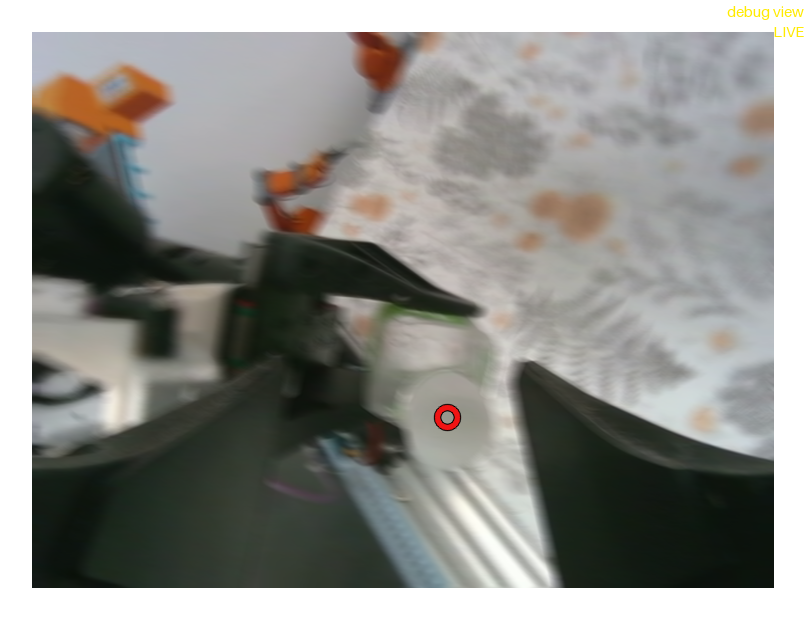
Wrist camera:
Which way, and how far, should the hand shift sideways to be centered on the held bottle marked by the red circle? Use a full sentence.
The TCP must translate sideways to align with the held bottle marked by the red circle, by 1.6 centimetres right.
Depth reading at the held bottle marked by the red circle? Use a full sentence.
From where the picture was taken, the held bottle marked by the red circle is about 15.7 centimetres away.
